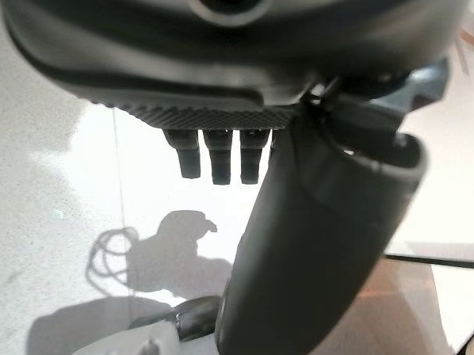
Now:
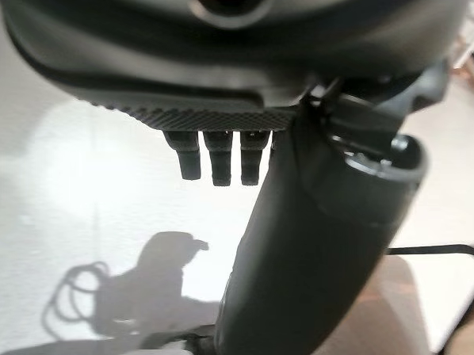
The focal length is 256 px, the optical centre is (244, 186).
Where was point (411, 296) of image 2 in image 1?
[429, 293]
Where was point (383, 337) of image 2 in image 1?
[398, 332]
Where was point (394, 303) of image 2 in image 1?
[410, 299]
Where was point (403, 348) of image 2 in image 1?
[417, 342]
